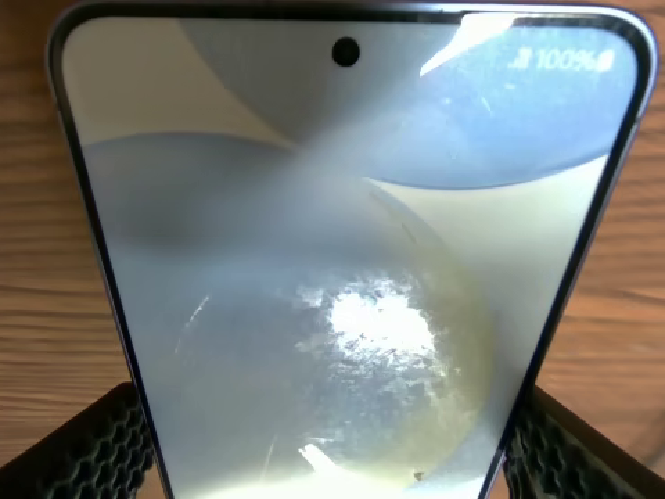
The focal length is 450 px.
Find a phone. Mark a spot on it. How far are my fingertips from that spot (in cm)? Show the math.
Where the fingertips would meet: at (309, 409), depth ≈ 9.5 cm
Phone: at (348, 160), depth ≈ 6.0 cm
Forward = object depth − fingertip depth = 6.0 − 9.5 = -3.5 cm
Right of the fingertips ≈ 0.5 cm
Down from the fingertips ≈ -4.6 cm
Distance = √(forward² + right² + down²) = √((-3.5)² + 0.5² + (-4.6)²) = 5.8 cm
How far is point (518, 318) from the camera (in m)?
0.072
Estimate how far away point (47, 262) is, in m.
0.131
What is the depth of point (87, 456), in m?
0.066
